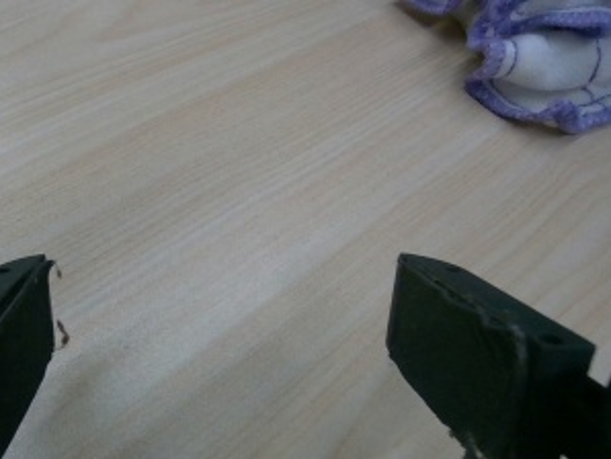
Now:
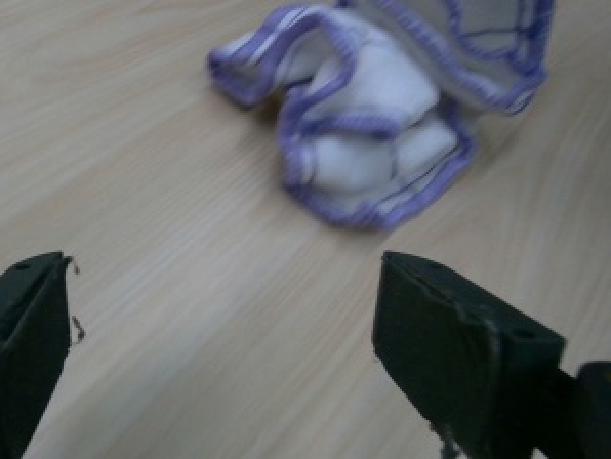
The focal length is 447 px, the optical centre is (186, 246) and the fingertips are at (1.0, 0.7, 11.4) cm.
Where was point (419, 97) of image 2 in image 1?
out of view
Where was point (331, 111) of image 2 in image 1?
[537, 11]
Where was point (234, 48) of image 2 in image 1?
out of view
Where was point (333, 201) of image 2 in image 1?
[522, 101]
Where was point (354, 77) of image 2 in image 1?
out of view
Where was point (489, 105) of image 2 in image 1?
out of view
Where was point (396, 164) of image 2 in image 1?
[598, 67]
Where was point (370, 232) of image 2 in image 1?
[557, 134]
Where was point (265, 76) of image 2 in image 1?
out of view
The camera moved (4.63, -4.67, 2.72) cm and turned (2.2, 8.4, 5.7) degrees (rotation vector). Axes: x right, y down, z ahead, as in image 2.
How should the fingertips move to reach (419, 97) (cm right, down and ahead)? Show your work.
In image 1: out of view, so can't triangulate
Depth by eye ≈ 16.2 cm
Right of the camera = (x − centre x) × depth ÷ focal length = (419 − 186) × 16.2 ÷ 447 = 8.4 cm
Down from the camera = (y − centre y) × depth ÷ focal length = (97 − 246) × 16.2 ÷ 447 = -5.4 cm
Offset = (right, down, depth) − fingertips = (8.4, -5.4, 16.2) − (1.0, 0.7, 11.4) = (7.4, -6.1, 4.8) cm
Is that point where the fingertips would close? no
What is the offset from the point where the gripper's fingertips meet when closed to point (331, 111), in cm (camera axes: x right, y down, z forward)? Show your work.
In image 1: (537, 11)
Lens distortion: small
Corrected for the turn = (537, 11) rotated by (-2.2, -8.4, -5.7) degrees = (416, 26)
Parallax in x = 416 − 331 = 85 px
Pixels from centre = 416 − 186 = 230 px
Depth = (focal length × move right − pixels from centre × move ahead) ÷ parallax = (447 × 4.63 − 230 × 2.72) ÷ 85 = (2069.61 − 625.6) ÷ 85 = 1444.01 ÷ 85 = 17.0 cm
Right of the camera = (x − centre x) × depth ÷ focal length = (331 − 186) × 17.0 ÷ 447 = 5.5 cm
Down from the camera = (y − centre y) × depth ÷ focal length = (111 − 246) × 17.0 ÷ 447 = -5.1 cm
Offset = (right, down, depth) − fingertips = (5.5, -5.1, 17.0) − (1.0, 0.7, 11.4) = (4.5, -5.8, 5.6) cm
Is that point where the fingertips would close? no
